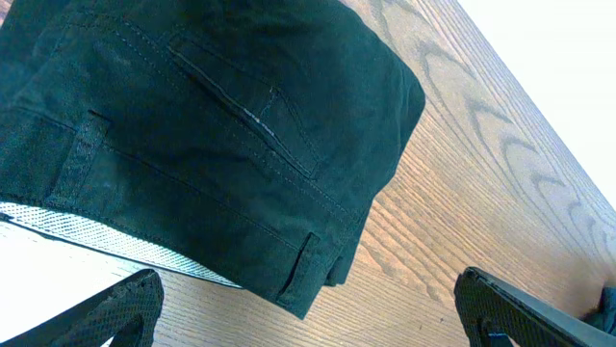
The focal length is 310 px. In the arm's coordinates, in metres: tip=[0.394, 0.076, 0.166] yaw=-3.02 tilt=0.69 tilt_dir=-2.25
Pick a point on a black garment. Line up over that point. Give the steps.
Black garment: at (208, 119)
Spot straight below the gripper: (211, 227)
Gap right in the picture ≈ -0.004 m
Gap up in the picture ≈ 0.068 m
Picture right, in the arm's axes = (cos(yaw), sin(yaw)) = (cos(-3.02), sin(-3.02)) = (-0.993, -0.121)
Picture up, in the arm's axes = (-sin(yaw), cos(yaw)) = (0.121, -0.993)
Move = gap right × picture right + gap up × picture up = -0.004 × (-0.993, -0.121) + 0.068 × (0.121, -0.993) = (0.012, -0.067) m
Target = tip + move = (0.394, 0.076) + (0.012, -0.067) = (0.406, 0.009) m
Length of the move = √(0.012² + (-0.067)²) = 0.068 m
Lined up before the move (within 0.02 m)? 0.068 ≥ 0.02, so no
